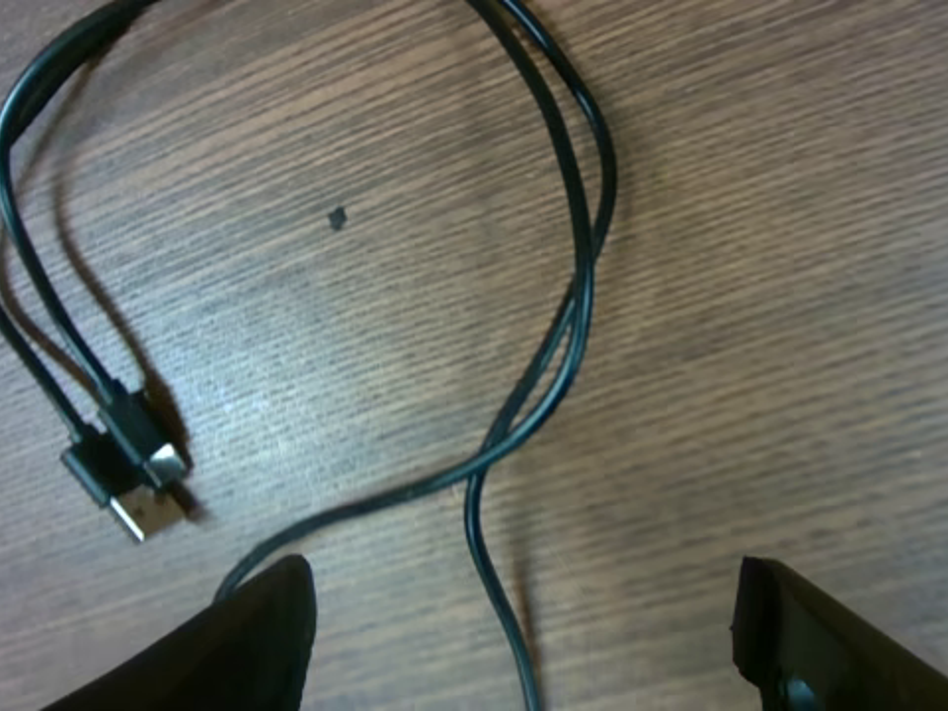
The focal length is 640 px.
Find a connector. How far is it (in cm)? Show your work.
Pixel: (135, 425)
Edge pixels: (118, 399), (174, 483)
Size in pixels = √((174 - 118)² + (483 - 399)²) = 101 px
Actual size ≈ 2.4 cm
Distance from the camera = focal length × actual size / size in pixels = 640 × 2.4 / 101 = 15.2 cm
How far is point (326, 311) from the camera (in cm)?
15.4
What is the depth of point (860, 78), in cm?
13.6
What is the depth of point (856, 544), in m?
0.139
